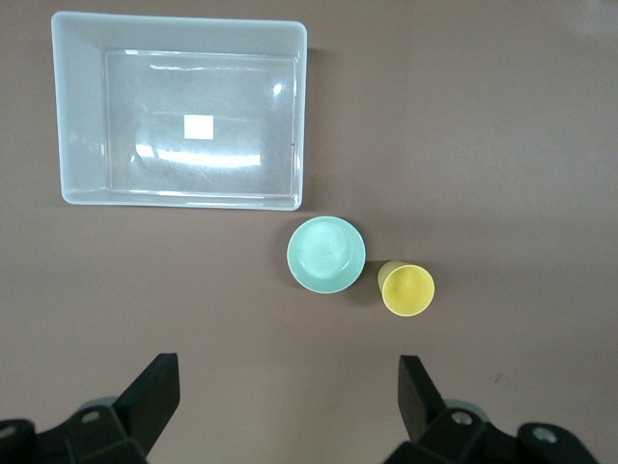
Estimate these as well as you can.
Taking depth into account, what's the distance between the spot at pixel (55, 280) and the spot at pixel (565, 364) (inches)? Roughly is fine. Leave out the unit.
34

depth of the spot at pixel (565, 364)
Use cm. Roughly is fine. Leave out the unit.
65

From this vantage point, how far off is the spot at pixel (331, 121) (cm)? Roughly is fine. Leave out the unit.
58

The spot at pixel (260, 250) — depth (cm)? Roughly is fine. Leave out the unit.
61

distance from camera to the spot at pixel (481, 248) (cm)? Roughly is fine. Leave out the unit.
62

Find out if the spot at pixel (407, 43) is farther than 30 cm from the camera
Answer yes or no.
Yes.

